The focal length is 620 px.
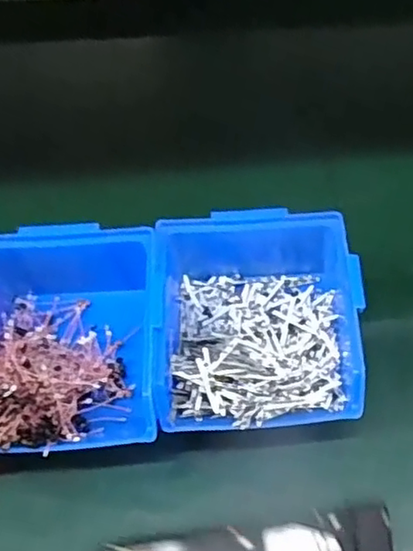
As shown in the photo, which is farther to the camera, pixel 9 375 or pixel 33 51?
pixel 33 51

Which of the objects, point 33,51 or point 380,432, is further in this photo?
point 33,51

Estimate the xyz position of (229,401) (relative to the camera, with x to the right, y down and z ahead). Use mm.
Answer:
(14, 77, 370)

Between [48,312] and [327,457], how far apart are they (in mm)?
218

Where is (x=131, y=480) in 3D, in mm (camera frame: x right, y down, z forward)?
(-47, 131, 388)

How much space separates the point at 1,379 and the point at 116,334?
3.25 inches

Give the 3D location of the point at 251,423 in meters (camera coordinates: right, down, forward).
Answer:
(0.027, 0.089, 0.361)

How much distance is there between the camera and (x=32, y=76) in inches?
28.30

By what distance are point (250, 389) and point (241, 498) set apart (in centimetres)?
7.0

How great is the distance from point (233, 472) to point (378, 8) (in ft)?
1.82

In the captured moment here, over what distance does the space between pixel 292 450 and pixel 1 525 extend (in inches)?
7.20

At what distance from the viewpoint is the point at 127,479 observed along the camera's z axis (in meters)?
0.39

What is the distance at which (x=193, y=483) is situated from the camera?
15.11 inches

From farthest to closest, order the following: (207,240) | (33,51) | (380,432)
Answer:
(33,51) > (207,240) > (380,432)

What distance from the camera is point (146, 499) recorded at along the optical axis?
38.4cm

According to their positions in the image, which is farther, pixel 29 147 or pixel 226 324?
pixel 29 147

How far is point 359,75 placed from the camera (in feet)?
2.46

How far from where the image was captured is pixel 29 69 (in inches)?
28.17

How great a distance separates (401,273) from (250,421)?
0.17 m

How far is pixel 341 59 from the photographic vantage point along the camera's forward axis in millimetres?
740

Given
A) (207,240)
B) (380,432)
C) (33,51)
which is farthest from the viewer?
(33,51)

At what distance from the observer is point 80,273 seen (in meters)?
0.47

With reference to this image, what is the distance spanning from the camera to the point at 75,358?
0.42 meters
